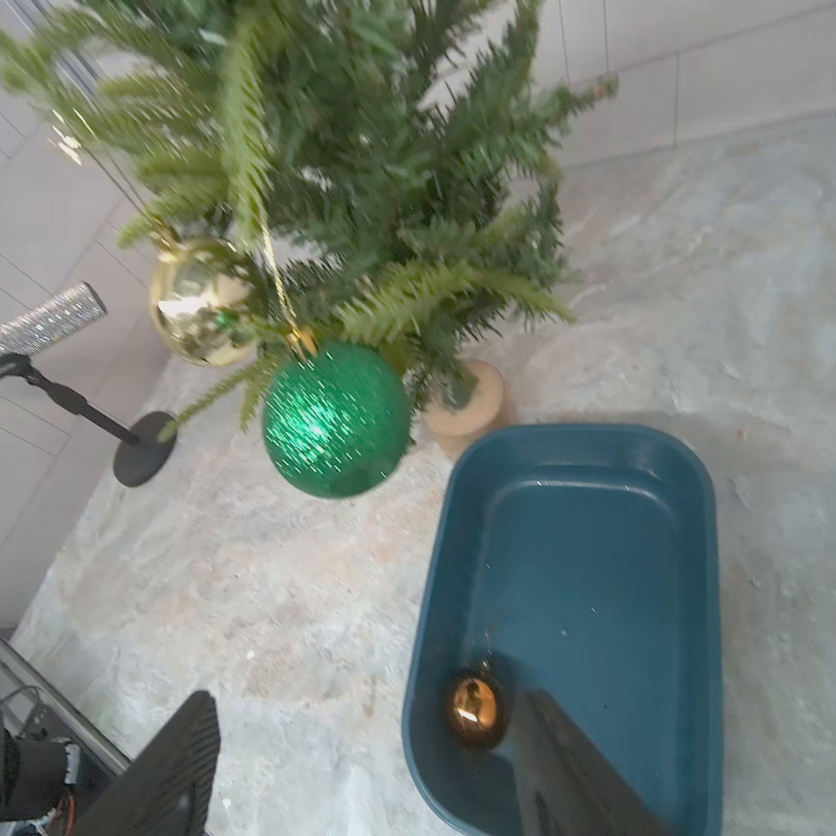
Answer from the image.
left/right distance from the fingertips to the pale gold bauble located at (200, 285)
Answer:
8 cm left
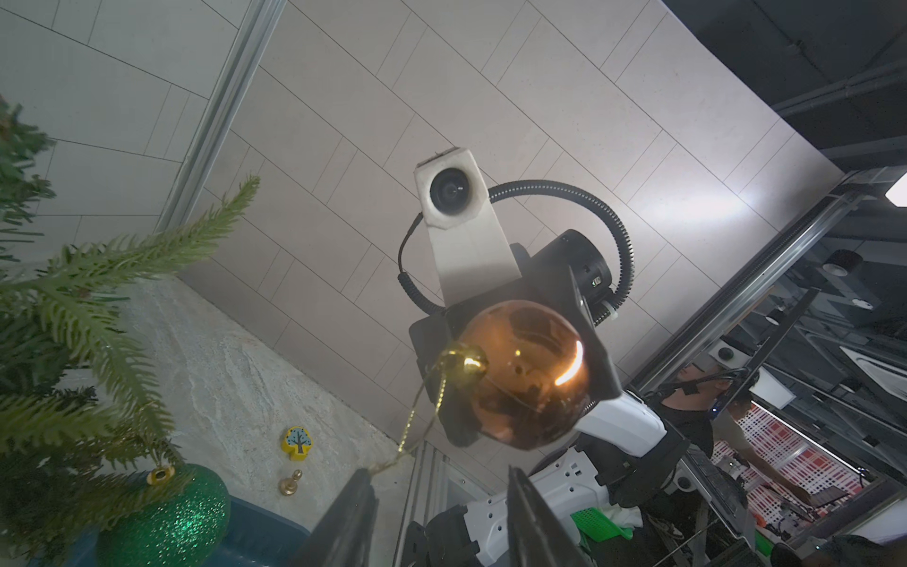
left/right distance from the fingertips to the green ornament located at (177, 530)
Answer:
14 cm left
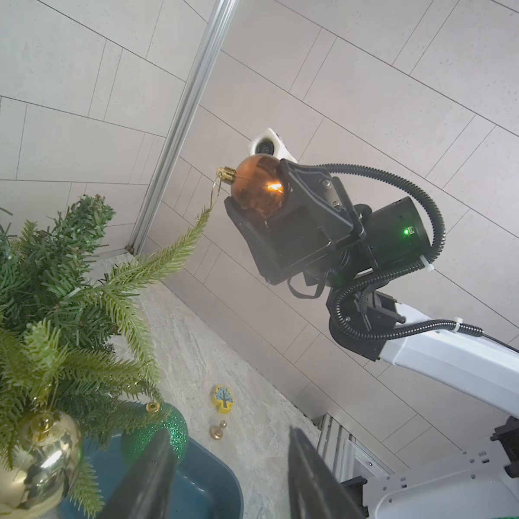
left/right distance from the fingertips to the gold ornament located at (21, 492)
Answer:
12 cm left
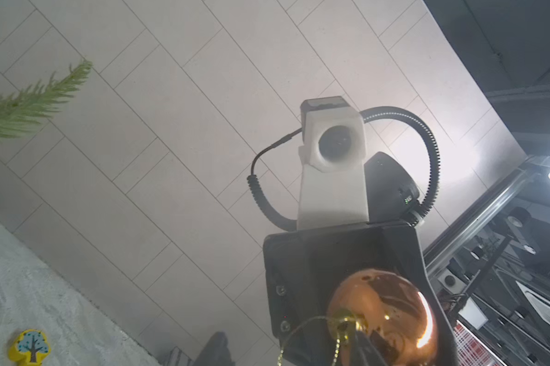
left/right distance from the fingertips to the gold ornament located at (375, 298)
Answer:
3 cm right
